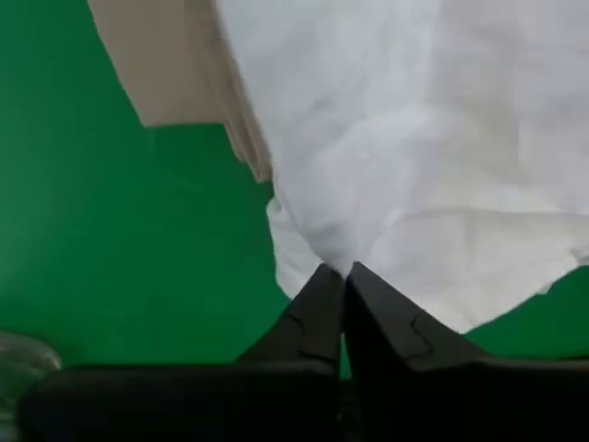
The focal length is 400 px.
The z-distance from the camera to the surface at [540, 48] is 7.1 inches.
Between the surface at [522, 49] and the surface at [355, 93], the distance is 3.3 inches.
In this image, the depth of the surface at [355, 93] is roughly 6.6 inches.
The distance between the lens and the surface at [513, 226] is 8.1 inches.
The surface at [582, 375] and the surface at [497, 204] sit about 7.4 inches from each other.
